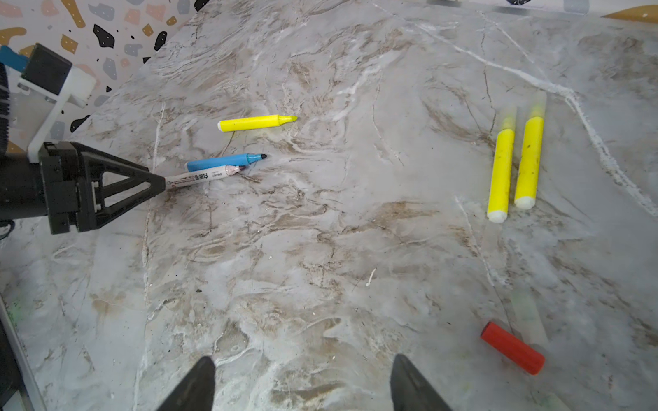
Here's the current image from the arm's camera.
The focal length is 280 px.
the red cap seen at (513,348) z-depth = 0.221 m
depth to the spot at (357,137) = 0.359 m
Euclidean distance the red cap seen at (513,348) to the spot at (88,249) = 0.498 m
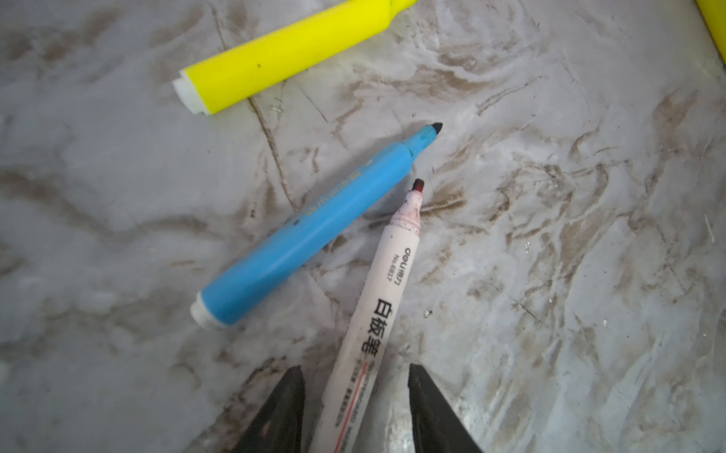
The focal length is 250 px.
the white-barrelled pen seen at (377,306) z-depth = 0.094 m
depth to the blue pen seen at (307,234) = 0.092 m
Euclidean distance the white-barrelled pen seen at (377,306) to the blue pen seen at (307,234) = 0.035 m
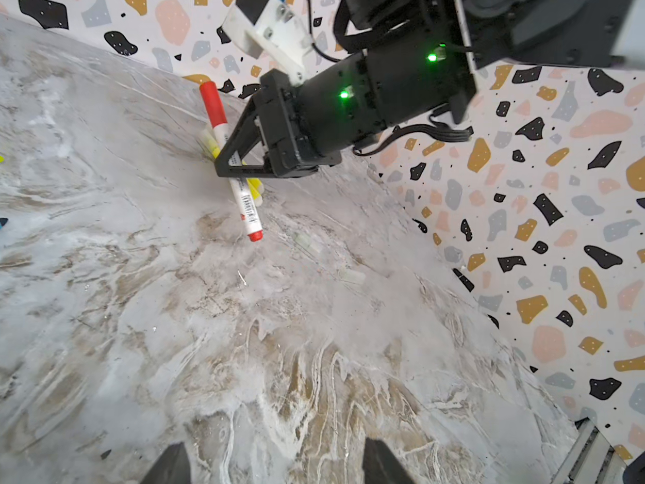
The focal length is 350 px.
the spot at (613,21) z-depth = 0.206 m
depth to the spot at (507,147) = 0.722 m
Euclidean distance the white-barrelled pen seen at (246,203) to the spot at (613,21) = 0.280 m
